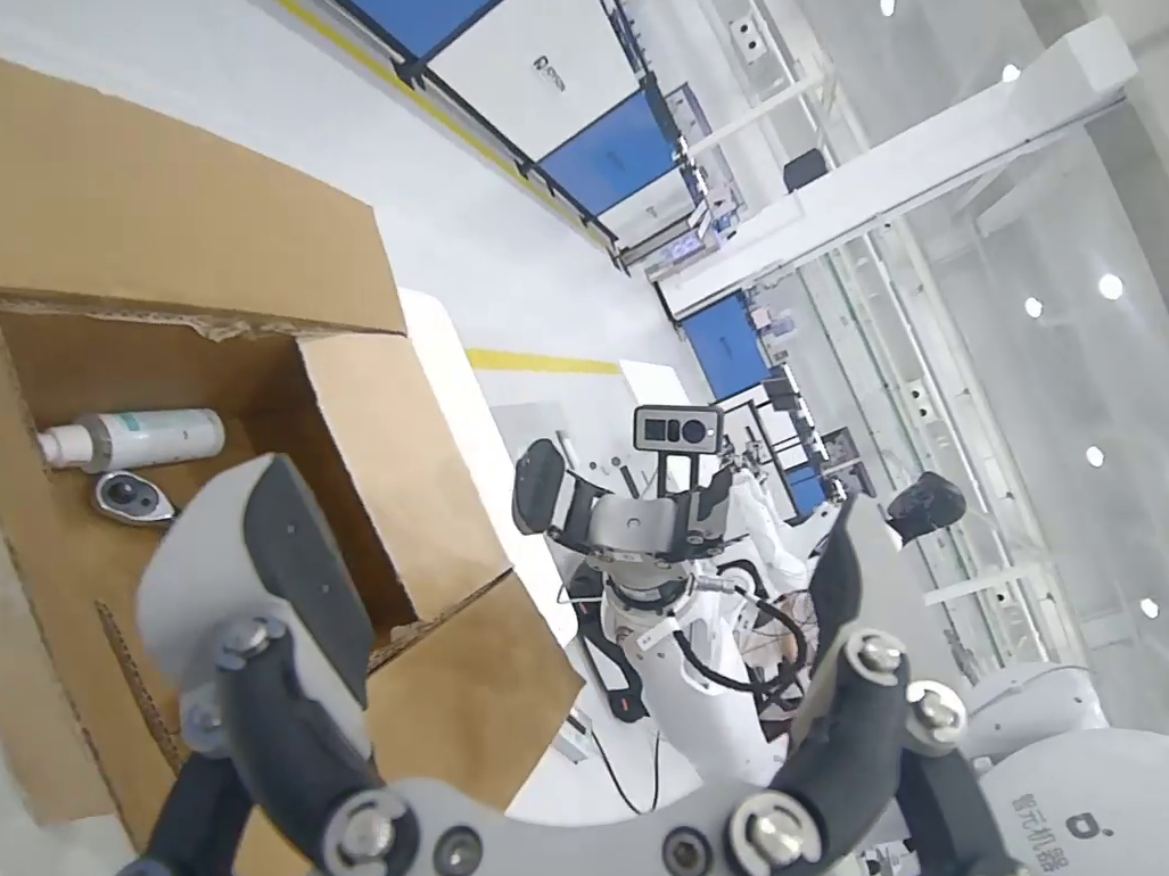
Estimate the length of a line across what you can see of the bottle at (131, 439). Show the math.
Actual size ≈ 3.9 cm
Edge pixels: (127, 412), (136, 469)
Apparent size = √((136 − 127)² + (469 − 412)²) = 58 px
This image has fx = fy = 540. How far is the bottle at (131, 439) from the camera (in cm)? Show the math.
Distance from the camera = focal length × actual size / apparent size = 540 × 3.9 / 58 = 36.3 cm
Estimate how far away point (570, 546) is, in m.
0.358
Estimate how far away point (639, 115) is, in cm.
382.2
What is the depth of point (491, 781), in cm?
34.4
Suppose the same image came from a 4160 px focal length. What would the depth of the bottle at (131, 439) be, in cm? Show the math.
Distance from the camera = focal length × actual size / apparent size = 4160 × 3.9 / 58 = 279.7 cm
